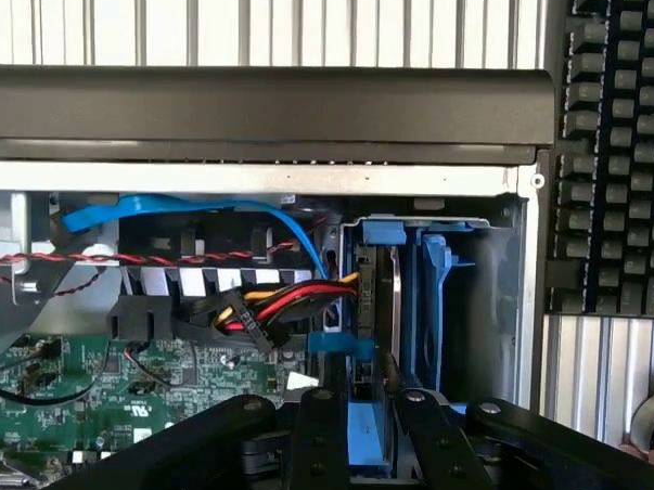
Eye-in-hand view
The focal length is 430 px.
Need depth of the keyboard near x=620, y=146 from the camera. Give it in millimeters. Roughly is fine.

approx. 289 mm

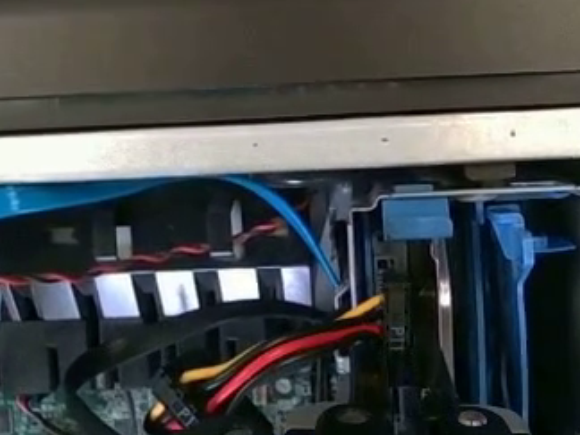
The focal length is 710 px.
Need depth of the spot at pixel x=528, y=417 from the camera. Give it in millimeters. Roughly is fine.

approx. 207 mm

